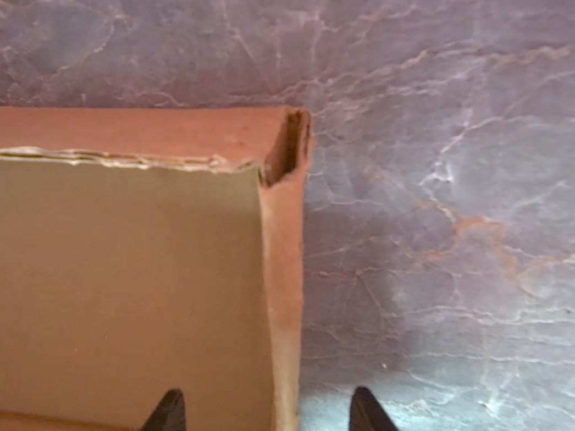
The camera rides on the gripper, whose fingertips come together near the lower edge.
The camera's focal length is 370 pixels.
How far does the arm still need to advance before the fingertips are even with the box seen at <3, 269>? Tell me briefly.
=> Around 0.068 m to go.
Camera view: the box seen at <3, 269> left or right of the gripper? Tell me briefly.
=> That's left.
